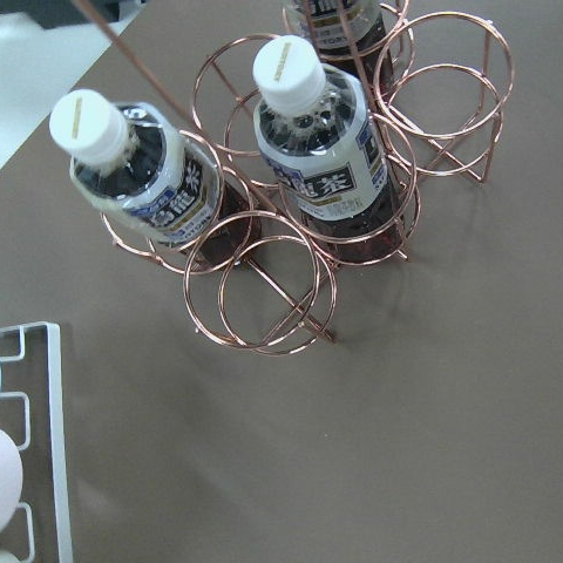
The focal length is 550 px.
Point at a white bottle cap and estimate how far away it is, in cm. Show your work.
Pixel: (287, 69)
Edges: (261, 90), (319, 61)
Span in pixels = sqrt((319 - 261)^2 + (90 - 61)^2) = 65 px
True span ≈ 3.0 cm
Depth = focal length * true span / span in pixels = 550 * 3.0 / 65 = 25.4 cm
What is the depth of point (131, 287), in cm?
45.2
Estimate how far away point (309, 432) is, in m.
0.415
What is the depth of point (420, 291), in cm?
42.9
